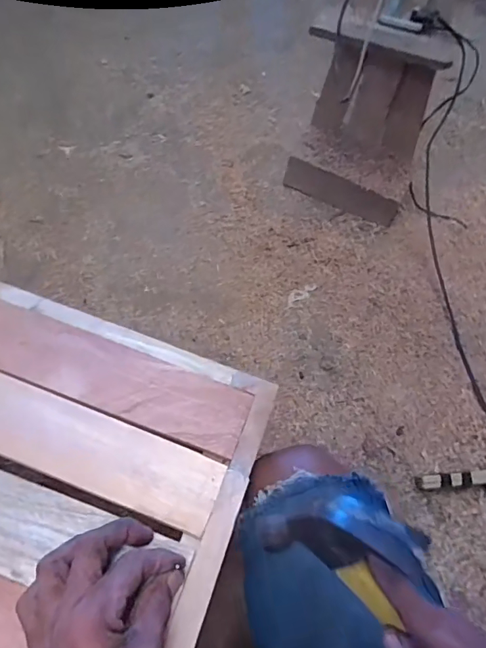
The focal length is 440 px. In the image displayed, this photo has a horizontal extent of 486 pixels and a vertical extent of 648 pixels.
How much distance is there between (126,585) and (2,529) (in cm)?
13.6

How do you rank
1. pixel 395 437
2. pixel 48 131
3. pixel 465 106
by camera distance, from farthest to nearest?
pixel 465 106
pixel 48 131
pixel 395 437

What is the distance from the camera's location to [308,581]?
0.419 m

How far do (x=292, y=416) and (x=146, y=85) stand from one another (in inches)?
40.28

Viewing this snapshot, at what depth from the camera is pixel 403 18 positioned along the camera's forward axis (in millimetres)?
805

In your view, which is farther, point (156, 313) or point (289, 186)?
point (289, 186)

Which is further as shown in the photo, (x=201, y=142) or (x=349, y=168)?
(x=201, y=142)

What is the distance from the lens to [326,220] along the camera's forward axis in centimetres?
109.0

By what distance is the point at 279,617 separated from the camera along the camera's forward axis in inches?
16.73

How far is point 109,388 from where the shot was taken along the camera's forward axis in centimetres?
45.4

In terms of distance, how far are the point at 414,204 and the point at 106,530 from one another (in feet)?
3.455

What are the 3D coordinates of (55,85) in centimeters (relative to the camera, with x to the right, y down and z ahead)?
(-54.5, -69.2, 127.3)

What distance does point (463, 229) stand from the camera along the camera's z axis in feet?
3.537

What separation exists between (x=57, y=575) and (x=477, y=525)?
703 millimetres

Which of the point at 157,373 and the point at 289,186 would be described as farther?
the point at 289,186

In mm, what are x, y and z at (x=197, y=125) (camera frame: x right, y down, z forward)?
(-127, -551, 1214)

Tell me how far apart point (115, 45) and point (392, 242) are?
43.05 inches

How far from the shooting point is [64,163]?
1.092m

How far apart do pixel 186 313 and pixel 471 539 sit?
66.3 centimetres

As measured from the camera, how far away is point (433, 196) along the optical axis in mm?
1148

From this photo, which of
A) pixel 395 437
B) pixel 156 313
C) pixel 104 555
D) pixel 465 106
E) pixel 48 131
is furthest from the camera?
pixel 465 106

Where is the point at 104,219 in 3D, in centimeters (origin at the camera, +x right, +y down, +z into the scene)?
(-32.2, -24.2, 102.0)

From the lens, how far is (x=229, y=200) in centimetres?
107.5
